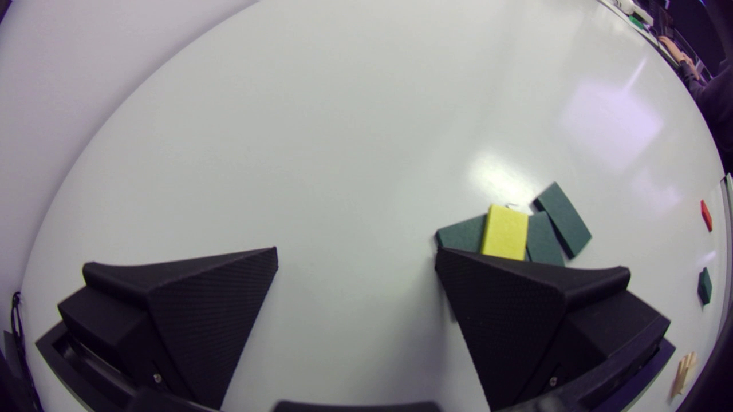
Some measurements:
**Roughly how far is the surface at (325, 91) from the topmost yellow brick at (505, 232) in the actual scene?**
14.7 cm

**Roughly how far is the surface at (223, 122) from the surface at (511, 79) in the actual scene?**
22.9 cm

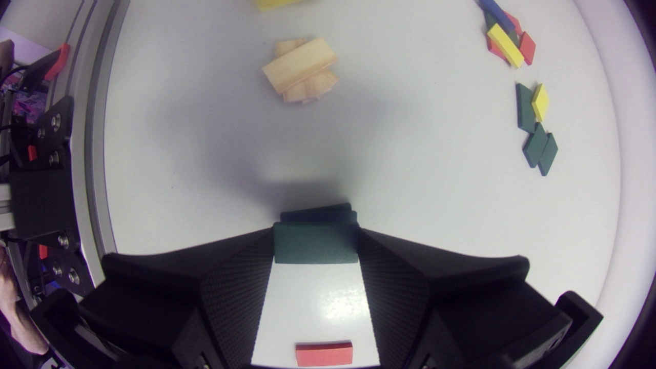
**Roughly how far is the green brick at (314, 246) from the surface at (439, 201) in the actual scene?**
8.7 cm

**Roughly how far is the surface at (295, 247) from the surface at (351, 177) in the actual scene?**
5.5 cm

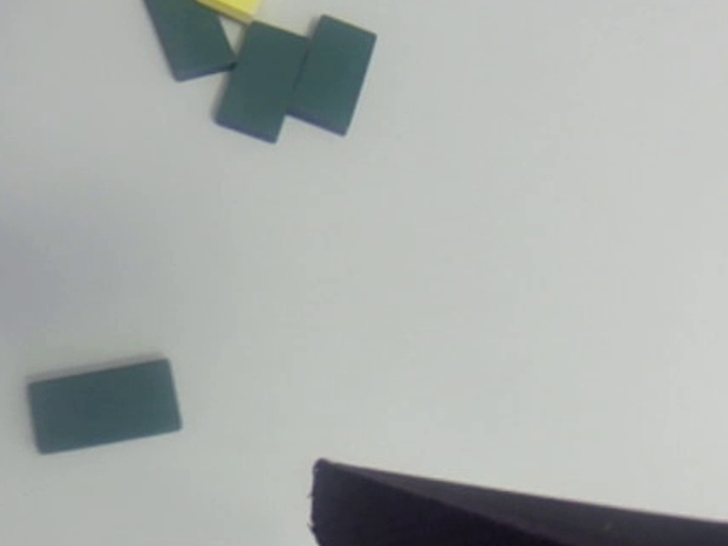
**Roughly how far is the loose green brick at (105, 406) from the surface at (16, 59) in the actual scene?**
12.4 cm

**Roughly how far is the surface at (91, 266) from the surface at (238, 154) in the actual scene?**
6.0 cm

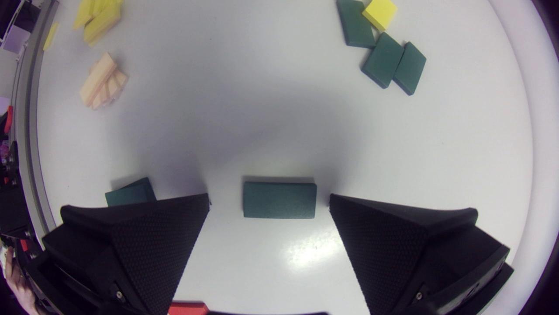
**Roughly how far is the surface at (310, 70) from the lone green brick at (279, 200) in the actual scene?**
8.1 cm

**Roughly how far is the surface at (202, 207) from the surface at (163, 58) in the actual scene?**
10.3 cm

